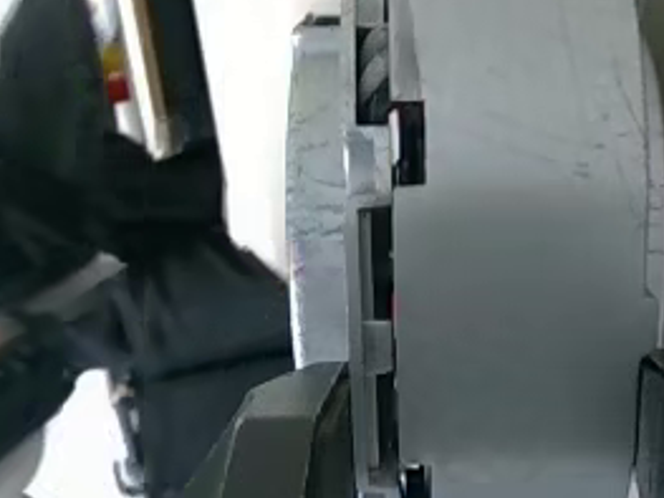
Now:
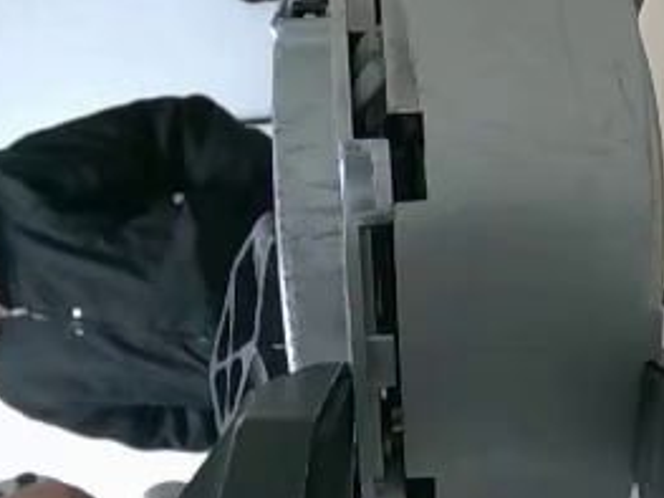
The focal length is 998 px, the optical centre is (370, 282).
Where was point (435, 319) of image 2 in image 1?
moved
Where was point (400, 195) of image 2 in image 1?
moved
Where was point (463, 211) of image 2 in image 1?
moved
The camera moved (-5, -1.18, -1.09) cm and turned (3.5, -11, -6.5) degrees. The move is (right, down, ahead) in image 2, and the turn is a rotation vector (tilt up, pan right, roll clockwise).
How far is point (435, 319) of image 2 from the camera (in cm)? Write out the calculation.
Same point in image 1: it moved, so can't triangulate
Estimated depth ≈ 9.4 cm
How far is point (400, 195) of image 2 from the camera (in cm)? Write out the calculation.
Same point in image 1: it moved, so can't triangulate
Estimated depth ≈ 9.6 cm
